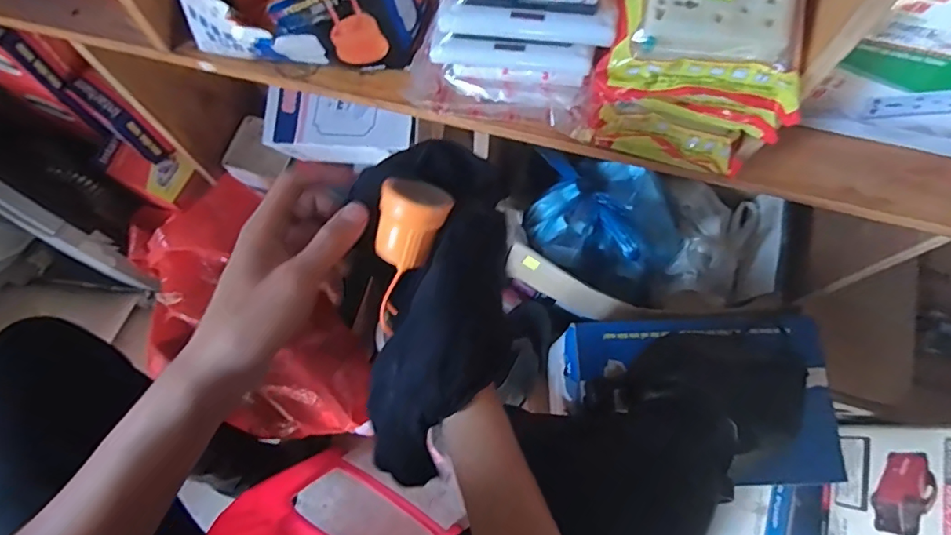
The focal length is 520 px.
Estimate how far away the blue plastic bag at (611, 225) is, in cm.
77.8
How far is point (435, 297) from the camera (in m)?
0.331
